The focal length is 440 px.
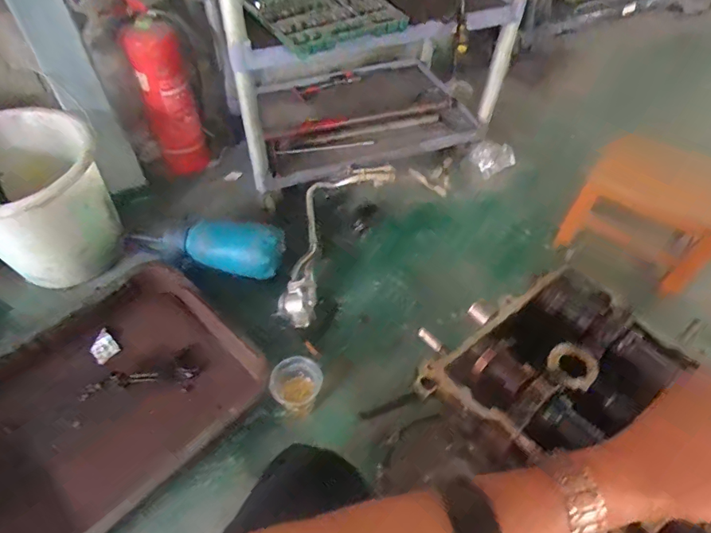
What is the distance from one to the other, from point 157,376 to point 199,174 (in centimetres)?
56.2

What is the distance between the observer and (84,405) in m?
0.884

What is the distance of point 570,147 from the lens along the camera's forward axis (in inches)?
55.82

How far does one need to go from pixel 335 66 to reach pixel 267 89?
24.4 cm

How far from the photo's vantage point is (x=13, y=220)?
798 mm

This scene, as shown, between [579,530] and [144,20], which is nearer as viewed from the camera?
[579,530]

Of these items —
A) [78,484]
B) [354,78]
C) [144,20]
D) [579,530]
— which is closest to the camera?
[579,530]

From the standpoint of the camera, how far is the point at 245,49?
906 millimetres

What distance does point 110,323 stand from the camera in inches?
35.52

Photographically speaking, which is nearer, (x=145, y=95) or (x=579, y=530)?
(x=579, y=530)

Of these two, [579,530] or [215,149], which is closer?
[579,530]

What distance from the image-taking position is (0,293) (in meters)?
0.942

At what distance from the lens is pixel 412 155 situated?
124.3 centimetres

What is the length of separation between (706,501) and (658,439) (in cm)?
3.3

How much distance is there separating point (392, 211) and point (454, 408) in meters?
0.868

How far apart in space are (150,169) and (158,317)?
0.438 meters

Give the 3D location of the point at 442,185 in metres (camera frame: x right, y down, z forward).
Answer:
(0.242, -0.226, 1.240)

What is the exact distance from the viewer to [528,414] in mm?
364

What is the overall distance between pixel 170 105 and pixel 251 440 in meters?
0.824

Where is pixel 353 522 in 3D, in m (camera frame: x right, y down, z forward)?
(-0.001, 0.144, 0.251)

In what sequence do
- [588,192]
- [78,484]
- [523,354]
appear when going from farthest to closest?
[588,192]
[78,484]
[523,354]

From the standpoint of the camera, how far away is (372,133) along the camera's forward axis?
128.6cm

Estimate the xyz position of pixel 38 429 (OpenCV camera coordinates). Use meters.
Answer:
(-0.609, 0.313, 0.849)
